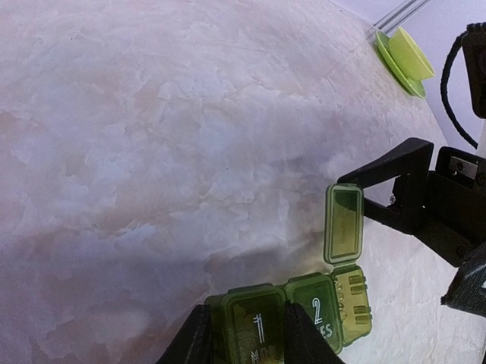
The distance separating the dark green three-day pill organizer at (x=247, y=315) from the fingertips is 0.7 cm.
